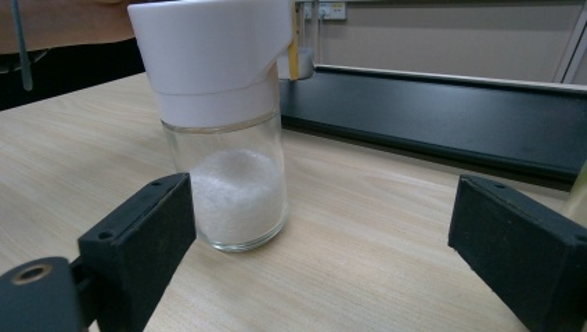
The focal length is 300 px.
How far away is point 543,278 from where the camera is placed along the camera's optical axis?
64mm

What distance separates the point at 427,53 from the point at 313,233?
5.264ft

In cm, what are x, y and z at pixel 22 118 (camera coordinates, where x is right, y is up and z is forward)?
(-36.0, 6.4, 39.8)

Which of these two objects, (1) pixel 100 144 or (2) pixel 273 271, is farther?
(1) pixel 100 144

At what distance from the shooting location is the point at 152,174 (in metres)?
0.256

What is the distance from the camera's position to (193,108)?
12.6 centimetres

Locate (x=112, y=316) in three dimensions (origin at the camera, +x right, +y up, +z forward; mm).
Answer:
(-40, -33, 65)

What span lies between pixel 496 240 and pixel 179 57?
4.71 inches

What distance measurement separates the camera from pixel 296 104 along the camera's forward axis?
1.171ft

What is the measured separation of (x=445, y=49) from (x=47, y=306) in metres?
1.722

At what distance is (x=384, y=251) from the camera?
170mm

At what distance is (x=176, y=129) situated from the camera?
136 mm

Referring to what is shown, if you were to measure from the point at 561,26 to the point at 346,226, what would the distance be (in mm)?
1599

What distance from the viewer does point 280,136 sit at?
160mm

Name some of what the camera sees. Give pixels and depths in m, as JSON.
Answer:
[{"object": "salt jar", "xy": [224, 130], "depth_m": 0.134}]

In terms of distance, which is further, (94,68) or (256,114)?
(94,68)

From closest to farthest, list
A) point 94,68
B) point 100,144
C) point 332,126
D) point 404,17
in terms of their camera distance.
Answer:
point 332,126 → point 100,144 → point 94,68 → point 404,17

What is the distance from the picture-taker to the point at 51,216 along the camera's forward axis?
214 mm
